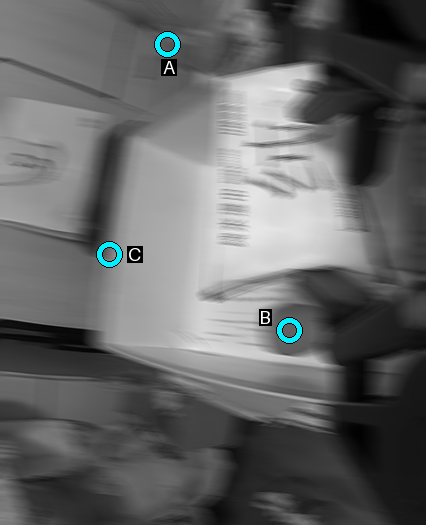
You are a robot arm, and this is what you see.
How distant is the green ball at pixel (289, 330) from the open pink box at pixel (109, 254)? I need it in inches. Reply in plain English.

6.8 in

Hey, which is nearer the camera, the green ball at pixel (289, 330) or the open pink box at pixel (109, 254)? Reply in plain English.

I'd say the green ball.

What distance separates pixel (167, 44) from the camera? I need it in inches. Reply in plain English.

46.7 in or so.

